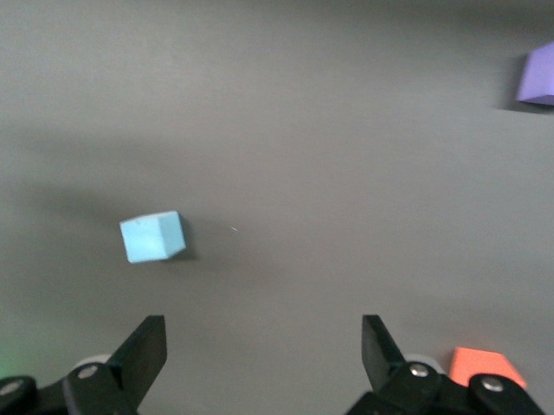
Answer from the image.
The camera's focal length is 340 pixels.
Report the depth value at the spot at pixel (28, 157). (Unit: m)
About 0.538 metres from the camera.
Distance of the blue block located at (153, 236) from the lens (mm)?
Around 465 millimetres.
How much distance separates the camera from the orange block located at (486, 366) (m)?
About 0.462 metres from the camera.
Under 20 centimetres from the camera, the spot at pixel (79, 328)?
no
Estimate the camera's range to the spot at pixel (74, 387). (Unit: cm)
I'd say 10.0 centimetres.
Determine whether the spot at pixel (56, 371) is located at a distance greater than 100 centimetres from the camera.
no
